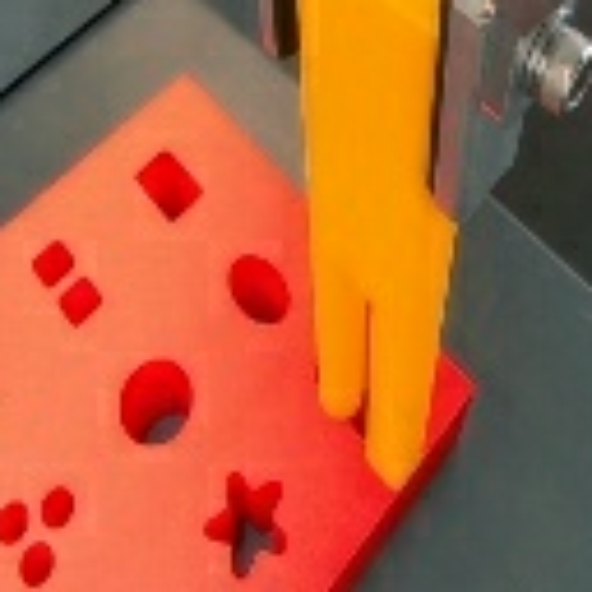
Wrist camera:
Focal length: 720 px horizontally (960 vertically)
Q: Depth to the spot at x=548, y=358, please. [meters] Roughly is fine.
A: 0.42 m or so.
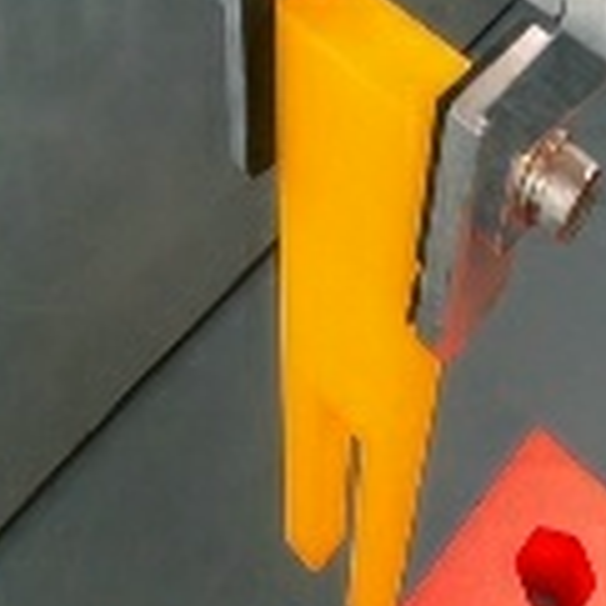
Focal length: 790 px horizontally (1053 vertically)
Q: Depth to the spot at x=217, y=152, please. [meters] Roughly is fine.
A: 0.50 m or so.
